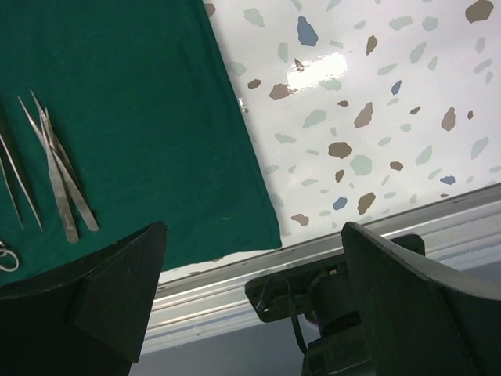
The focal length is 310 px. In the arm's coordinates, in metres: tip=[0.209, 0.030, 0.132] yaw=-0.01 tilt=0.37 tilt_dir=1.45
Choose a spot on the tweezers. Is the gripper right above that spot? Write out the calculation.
Tweezers: at (58, 160)
Spot straight below the gripper: (249, 142)
Gap right in the image ~ -0.157 m
Gap up in the image ~ -0.012 m
Image right, in the arm's axes = (cos(yaw), sin(yaw)) = (cos(-0.01), sin(-0.01)) = (1.000, -0.010)
Image up, in the arm's axes = (-sin(yaw), cos(yaw)) = (0.010, 1.000)
Move = gap right * image right + gap up * image up = -0.157 * (1.000, -0.010) + (-0.012) * (0.010, 1.000) = (-0.157, -0.010) m
New position = tip + move = (0.209, 0.030) + (-0.157, -0.010) = (0.052, 0.020) m
Length of the move = sqrt((-0.157)**2 + (-0.010)**2) = 0.157 m
Lined up (within 0.02 m)? 0.157 >= 0.02, so no
